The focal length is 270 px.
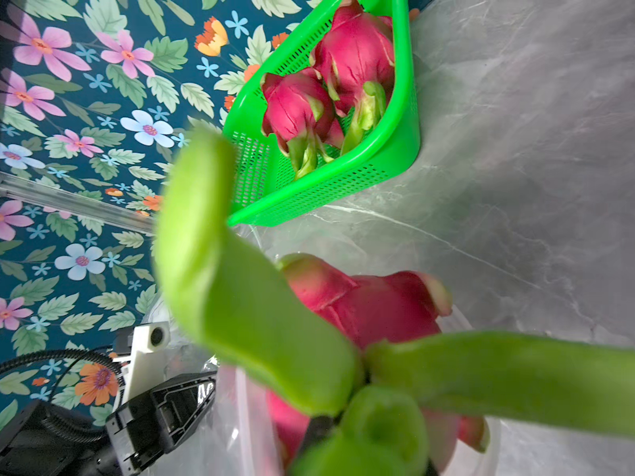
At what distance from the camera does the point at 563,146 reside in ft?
0.635

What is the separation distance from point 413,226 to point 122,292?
0.820 metres

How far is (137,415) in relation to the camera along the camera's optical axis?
0.316 m

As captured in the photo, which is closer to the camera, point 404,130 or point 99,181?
point 404,130

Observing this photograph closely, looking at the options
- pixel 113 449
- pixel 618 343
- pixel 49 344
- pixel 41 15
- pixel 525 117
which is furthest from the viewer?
pixel 49 344

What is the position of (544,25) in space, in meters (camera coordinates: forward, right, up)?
(0.228, 0.223, 0.195)

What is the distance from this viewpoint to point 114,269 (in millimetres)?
802

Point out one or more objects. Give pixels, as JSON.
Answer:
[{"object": "green scales", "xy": [249, 308]}]

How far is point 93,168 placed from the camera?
0.687 meters

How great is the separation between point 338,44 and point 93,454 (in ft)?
1.640

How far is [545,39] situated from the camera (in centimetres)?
22.4

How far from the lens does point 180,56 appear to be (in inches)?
18.37

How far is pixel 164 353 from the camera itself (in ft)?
1.220

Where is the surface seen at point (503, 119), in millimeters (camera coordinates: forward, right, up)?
(236, 182, 108)

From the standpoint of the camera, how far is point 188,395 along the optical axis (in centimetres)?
34.1

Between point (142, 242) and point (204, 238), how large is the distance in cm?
93.9

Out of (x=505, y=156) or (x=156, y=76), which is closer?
(x=505, y=156)

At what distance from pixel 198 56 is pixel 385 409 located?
55.4cm
